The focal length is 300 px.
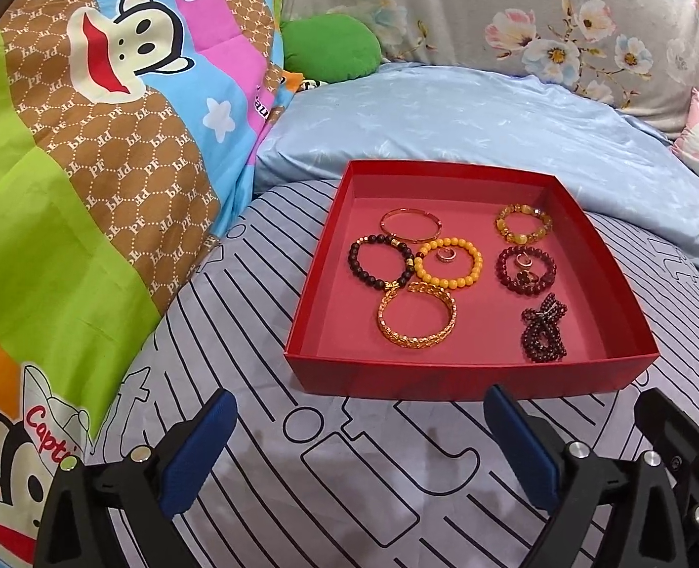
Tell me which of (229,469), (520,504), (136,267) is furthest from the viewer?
(136,267)

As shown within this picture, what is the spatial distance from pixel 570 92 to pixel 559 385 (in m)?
1.136

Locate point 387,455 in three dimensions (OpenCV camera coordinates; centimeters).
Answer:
(2.2, 9.9, 15.5)

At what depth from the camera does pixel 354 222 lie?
1.017 feet

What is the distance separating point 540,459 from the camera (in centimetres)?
5.9

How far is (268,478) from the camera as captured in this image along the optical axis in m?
0.150

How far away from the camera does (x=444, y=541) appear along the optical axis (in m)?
0.114

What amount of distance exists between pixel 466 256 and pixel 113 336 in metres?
0.322

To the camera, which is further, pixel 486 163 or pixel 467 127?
pixel 467 127

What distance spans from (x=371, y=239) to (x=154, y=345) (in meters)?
0.221

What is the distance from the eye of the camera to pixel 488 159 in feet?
1.078

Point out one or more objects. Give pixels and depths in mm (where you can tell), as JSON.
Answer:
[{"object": "striped cloth", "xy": [268, 472], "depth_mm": 153}, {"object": "red tray", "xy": [456, 378], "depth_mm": 147}, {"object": "gold chain bracelet", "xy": [417, 319]}]

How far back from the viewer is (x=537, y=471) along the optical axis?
5.8 cm

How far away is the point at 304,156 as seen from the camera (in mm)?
382

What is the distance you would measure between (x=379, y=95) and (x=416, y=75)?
30.8 centimetres

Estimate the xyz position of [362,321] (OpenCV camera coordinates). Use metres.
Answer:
(0.009, 0.027, 0.224)

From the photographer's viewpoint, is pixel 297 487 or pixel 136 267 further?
pixel 136 267

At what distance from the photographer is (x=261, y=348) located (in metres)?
0.216
